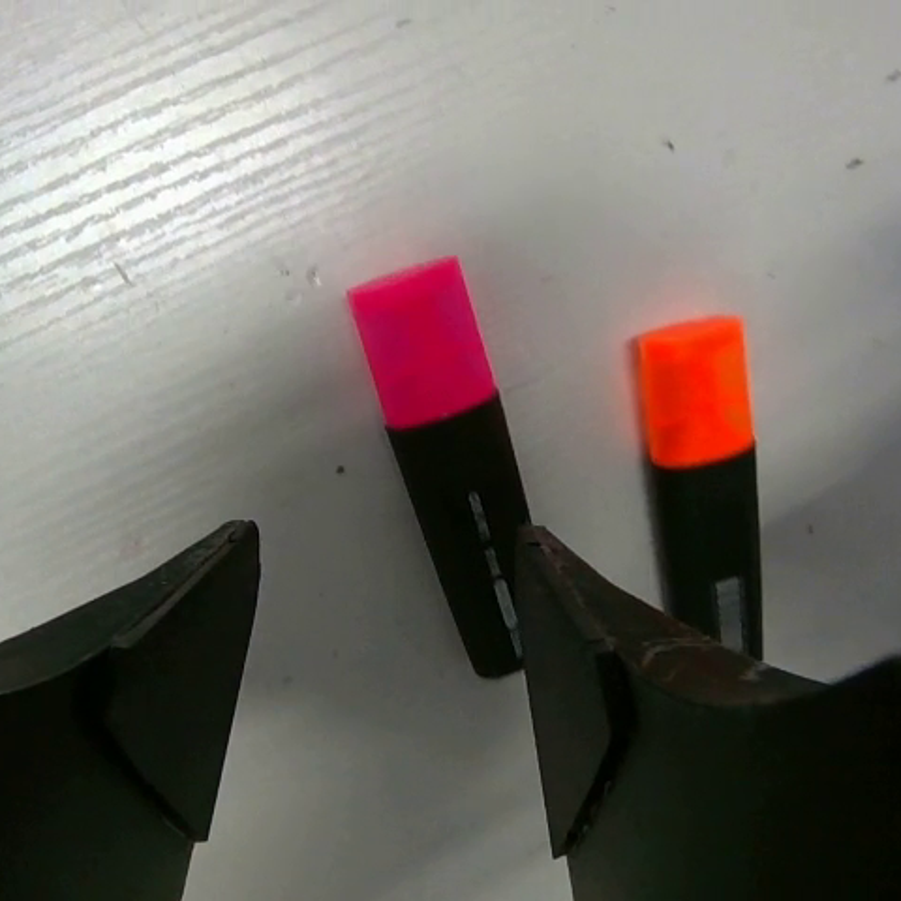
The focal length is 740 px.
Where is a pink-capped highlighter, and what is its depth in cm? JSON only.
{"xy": [417, 327], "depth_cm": 16.0}
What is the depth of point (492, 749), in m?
0.208
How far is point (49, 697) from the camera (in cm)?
6.7
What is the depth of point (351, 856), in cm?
20.8
